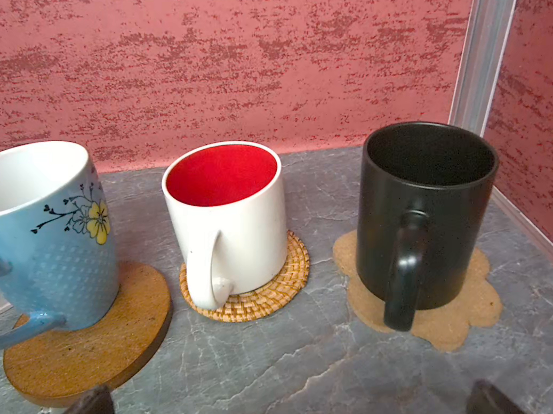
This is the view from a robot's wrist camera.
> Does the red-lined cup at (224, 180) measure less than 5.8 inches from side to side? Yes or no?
yes
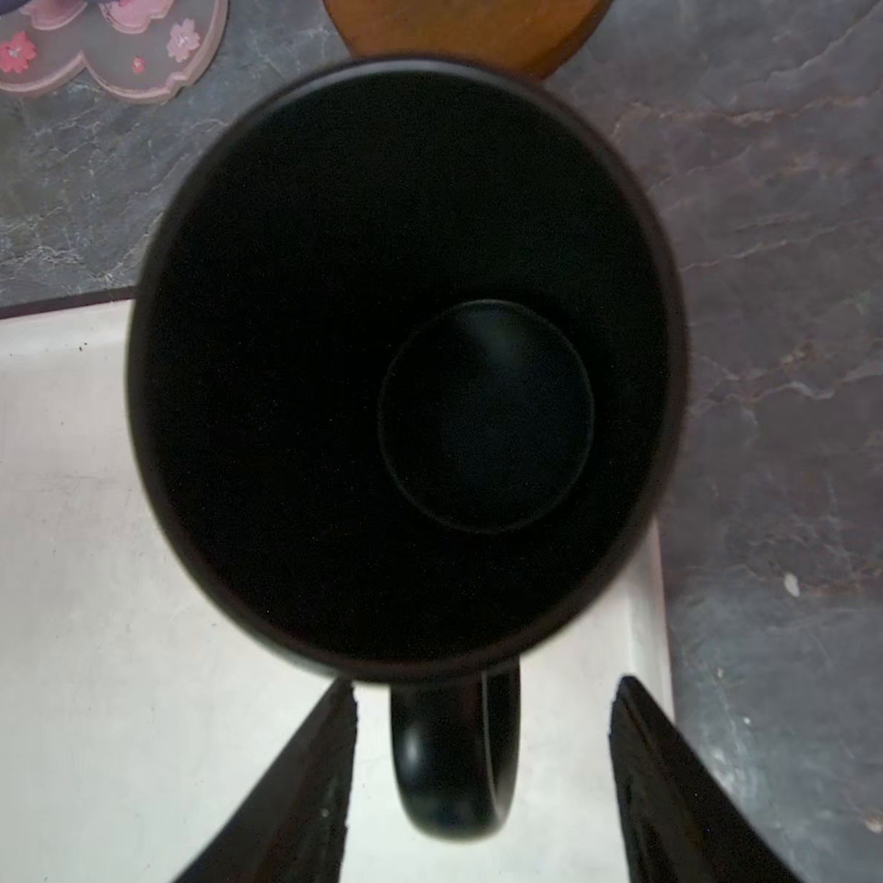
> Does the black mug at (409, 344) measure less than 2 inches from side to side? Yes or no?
no
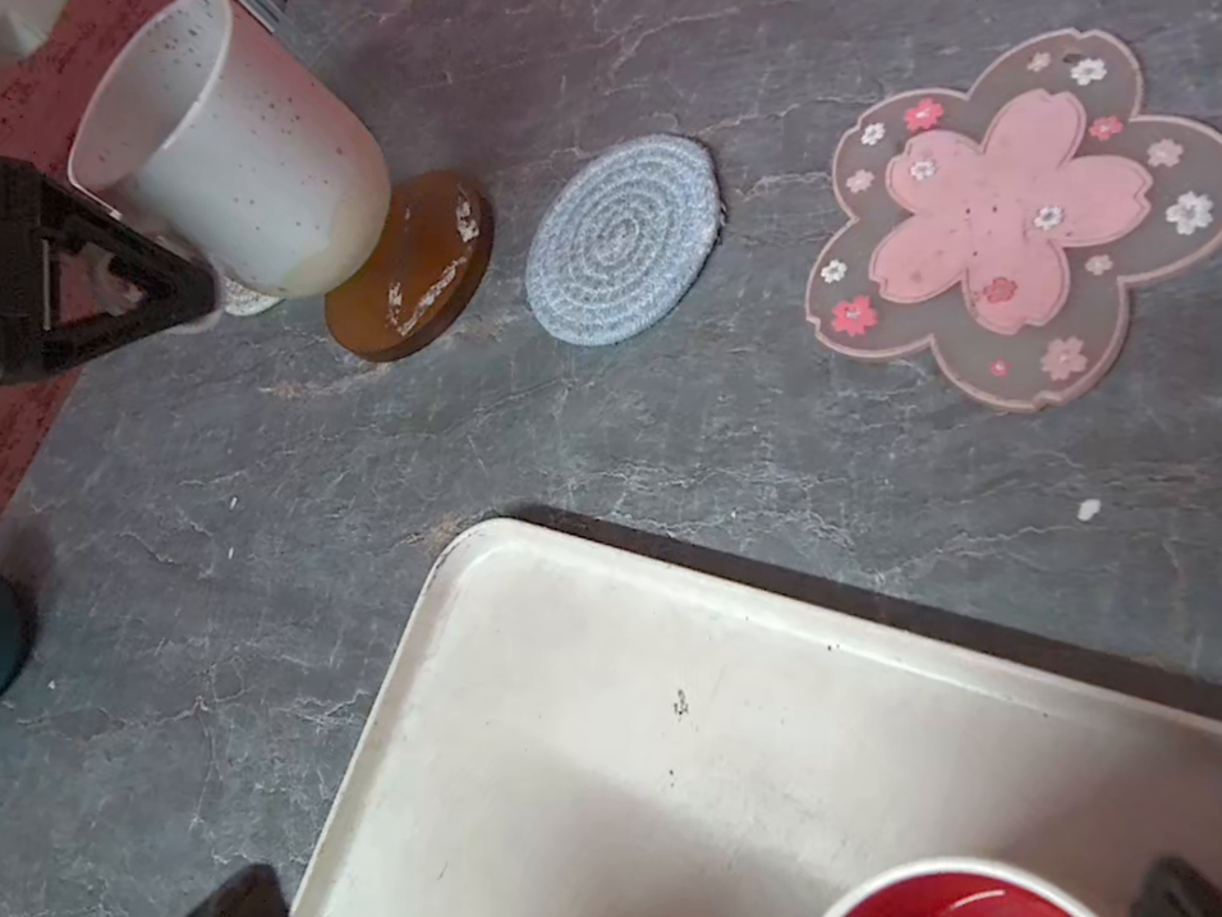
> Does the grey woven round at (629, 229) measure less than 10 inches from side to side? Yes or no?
yes
